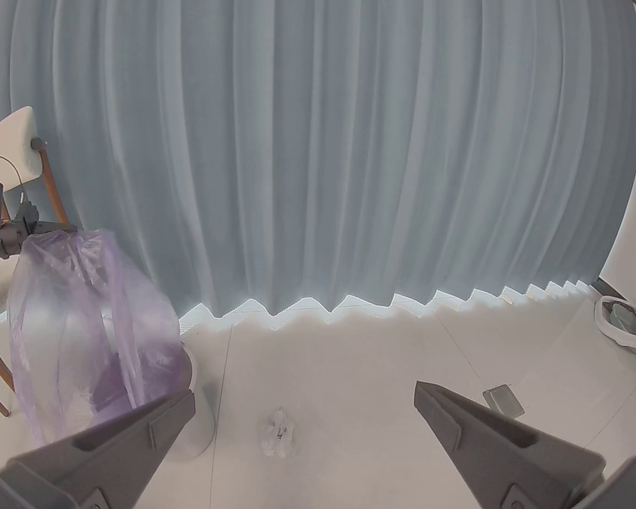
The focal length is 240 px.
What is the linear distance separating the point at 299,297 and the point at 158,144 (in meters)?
0.666

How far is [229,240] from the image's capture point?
70.8 centimetres

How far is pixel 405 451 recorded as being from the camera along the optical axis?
43.0 cm

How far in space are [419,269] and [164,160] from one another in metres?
0.889

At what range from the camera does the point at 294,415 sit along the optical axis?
1.698 ft

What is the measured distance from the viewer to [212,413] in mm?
475

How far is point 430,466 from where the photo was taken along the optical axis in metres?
0.392

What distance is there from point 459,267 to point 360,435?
0.675 meters

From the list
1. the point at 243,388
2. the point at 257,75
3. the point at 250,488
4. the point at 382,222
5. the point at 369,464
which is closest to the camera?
the point at 250,488

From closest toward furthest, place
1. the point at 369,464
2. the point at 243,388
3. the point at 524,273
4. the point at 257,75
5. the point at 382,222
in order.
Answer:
the point at 369,464, the point at 257,75, the point at 243,388, the point at 382,222, the point at 524,273

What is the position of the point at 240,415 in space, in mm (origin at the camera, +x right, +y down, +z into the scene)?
(-196, 404, 506)

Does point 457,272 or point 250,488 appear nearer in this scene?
point 250,488

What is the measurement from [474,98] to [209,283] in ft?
3.176

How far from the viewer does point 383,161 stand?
2.094 ft

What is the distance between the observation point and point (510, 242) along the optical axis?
784mm

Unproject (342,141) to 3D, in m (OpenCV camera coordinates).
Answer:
(0.064, -0.292, 0.592)

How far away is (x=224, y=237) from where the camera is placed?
692 mm

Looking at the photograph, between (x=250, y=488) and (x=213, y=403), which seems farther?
(x=213, y=403)

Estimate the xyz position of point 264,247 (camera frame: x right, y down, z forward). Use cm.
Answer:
(-16.0, -2.3, 70.1)

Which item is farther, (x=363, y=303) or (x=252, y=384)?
(x=363, y=303)

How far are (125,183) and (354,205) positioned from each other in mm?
627

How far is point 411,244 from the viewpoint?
0.769m

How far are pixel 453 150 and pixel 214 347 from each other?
94.6 cm
